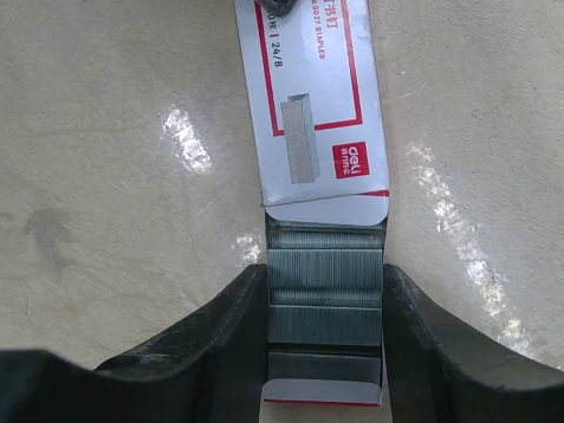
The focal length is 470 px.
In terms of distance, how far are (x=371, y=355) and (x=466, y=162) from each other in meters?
0.067

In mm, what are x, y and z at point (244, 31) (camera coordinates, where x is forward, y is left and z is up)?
(140, 11, 53)

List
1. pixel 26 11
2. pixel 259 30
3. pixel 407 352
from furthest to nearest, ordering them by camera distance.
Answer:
pixel 26 11, pixel 259 30, pixel 407 352

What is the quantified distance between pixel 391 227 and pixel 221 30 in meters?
0.083

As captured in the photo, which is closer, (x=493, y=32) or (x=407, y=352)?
(x=407, y=352)

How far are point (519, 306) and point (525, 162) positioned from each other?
0.154 feet

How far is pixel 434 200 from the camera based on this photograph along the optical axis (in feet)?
0.478

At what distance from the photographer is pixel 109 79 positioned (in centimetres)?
15.8

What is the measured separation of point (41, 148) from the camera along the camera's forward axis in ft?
0.533

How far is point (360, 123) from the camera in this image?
13.7cm

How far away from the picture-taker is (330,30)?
136 millimetres

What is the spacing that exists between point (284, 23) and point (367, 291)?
0.274 ft

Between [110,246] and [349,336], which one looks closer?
[349,336]

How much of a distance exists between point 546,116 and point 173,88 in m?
0.120

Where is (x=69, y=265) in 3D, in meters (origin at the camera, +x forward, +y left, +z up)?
(0.164, 0.071, -0.018)

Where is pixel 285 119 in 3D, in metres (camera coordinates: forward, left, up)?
(0.139, -0.001, 0.027)

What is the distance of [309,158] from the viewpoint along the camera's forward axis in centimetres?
13.9

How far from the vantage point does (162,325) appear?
16.1cm

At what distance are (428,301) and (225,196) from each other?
76 mm

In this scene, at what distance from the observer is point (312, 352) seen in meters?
0.141

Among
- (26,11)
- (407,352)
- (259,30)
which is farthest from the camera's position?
(26,11)

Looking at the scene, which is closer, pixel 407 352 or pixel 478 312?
pixel 407 352

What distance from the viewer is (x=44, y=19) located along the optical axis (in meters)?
0.159
